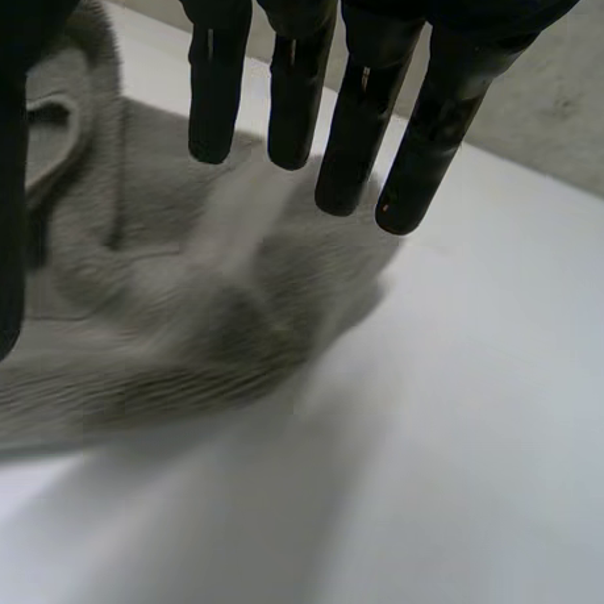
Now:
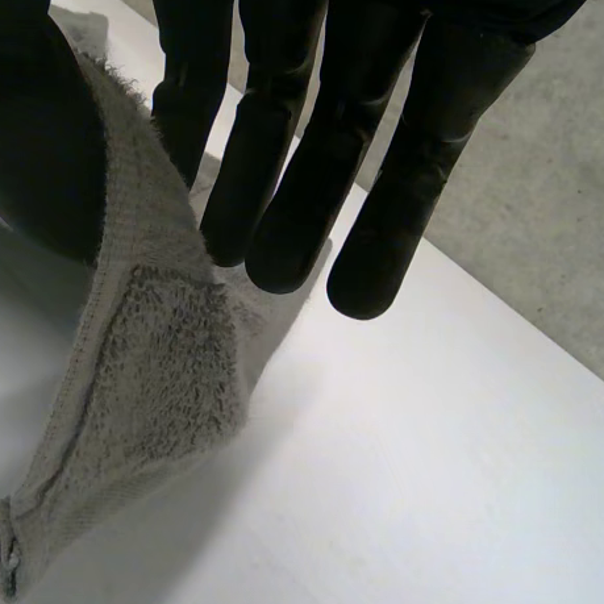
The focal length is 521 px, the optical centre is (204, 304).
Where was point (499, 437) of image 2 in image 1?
out of view
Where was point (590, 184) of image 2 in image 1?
out of view
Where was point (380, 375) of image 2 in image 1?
[561, 331]
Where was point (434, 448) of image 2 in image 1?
out of view
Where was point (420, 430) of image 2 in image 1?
out of view
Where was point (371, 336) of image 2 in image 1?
[538, 294]
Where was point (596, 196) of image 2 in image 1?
out of view
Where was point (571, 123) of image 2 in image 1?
out of view
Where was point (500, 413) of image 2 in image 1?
out of view
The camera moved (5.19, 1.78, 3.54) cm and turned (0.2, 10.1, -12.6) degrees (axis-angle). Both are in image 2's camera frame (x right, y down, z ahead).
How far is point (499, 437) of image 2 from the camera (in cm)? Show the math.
Same point in image 1: out of view, so can't triangulate
Depth by eye ≈ 39.1 cm
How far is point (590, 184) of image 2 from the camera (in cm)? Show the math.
Same point in image 1: out of view, so can't triangulate
Depth by eye ≈ 54.2 cm
